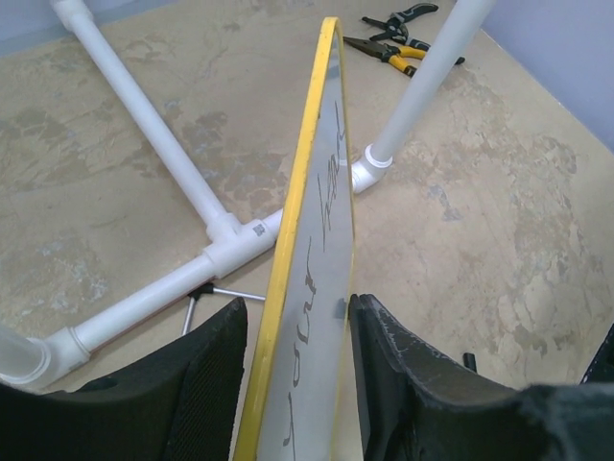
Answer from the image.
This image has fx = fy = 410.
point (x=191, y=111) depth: 19in
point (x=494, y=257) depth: 20in
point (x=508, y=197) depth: 22in
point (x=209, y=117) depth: 19in
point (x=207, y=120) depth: 19in
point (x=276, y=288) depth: 6in
